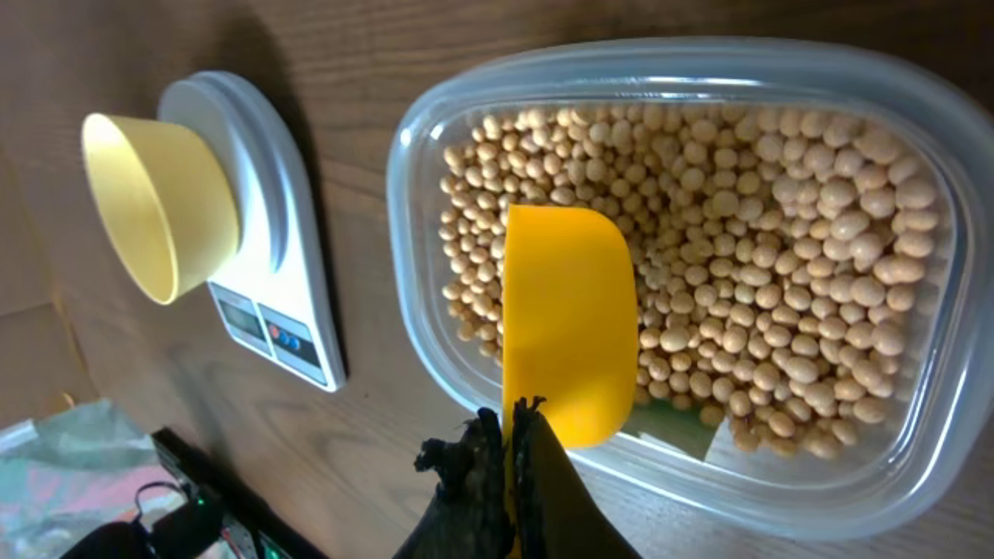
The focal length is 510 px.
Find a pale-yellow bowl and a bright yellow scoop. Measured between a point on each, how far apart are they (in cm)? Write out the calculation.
Pale-yellow bowl: pixel (160, 188), depth ≈ 27.1 cm
Bright yellow scoop: pixel (570, 319), depth ≈ 11.5 cm
Offset across the image ≈ 20.6 cm
Depth offset = 27.1 − 11.5 = 15.6 cm
Distance = √(offset across the image² + depth offset²) = √(20.6² + 15.6²) = 25.8 cm
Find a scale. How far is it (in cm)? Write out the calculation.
Location: (267, 286)
Edges: (210, 72), (301, 377)
Span in pixels = √((301 − 210)² + (377 − 72)²) = 318 px
Real span ≈ 22.0 cm
Distance from the camera = focal length × real span / span in pixels = 510 × 22.0 / 318 = 35.3 cm
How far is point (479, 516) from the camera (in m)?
0.066
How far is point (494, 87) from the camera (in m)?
0.143
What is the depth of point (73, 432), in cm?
97.3
